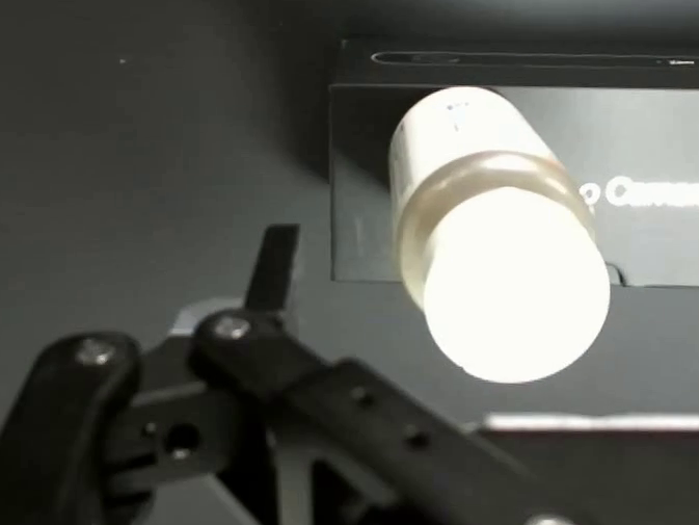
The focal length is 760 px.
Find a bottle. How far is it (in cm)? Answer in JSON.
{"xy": [502, 265], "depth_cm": 16.2}
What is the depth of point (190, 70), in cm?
36.0
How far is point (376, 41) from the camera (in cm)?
34.6
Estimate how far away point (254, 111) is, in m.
0.366
